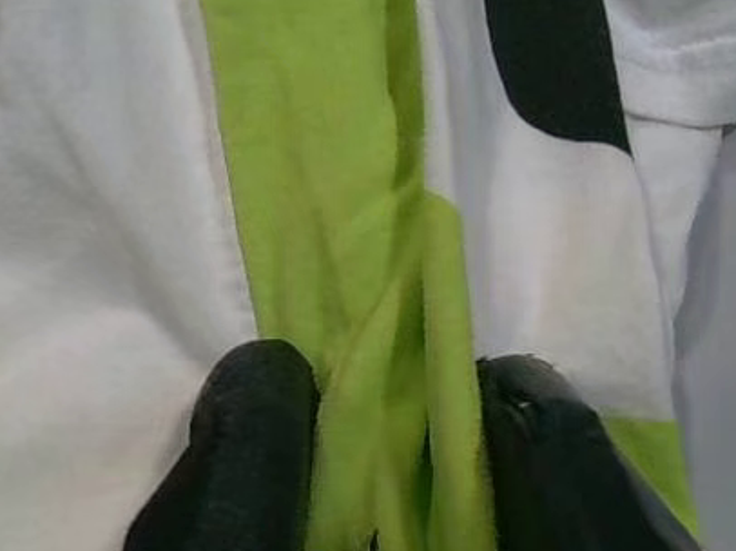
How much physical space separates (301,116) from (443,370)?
0.049m

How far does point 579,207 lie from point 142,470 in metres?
0.079

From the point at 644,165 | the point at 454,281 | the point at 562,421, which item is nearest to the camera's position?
the point at 562,421

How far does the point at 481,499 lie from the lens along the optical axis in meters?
0.079

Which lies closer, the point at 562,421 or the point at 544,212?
the point at 562,421

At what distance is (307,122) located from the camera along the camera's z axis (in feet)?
0.378

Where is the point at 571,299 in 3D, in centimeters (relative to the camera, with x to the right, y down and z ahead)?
(3.1, 0.4, 11.5)

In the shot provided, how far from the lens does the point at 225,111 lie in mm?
115

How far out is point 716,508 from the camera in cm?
10.3

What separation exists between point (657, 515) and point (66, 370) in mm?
85

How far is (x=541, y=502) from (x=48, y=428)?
7.4 cm

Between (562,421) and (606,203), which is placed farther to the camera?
(606,203)

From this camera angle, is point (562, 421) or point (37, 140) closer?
point (562, 421)

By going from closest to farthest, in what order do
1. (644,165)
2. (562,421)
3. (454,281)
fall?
1. (562,421)
2. (454,281)
3. (644,165)

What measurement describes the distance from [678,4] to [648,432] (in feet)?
0.284

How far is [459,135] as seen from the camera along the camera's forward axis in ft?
0.379

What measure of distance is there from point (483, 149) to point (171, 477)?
0.075 meters

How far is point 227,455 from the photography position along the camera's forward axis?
0.070 meters

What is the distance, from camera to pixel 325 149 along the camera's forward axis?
114 mm

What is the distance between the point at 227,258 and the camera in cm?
10.7

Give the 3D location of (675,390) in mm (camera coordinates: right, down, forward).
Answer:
(47, 18, 113)

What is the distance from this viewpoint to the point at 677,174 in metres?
0.138

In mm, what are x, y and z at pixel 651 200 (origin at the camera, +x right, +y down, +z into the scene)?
(49, -13, 131)
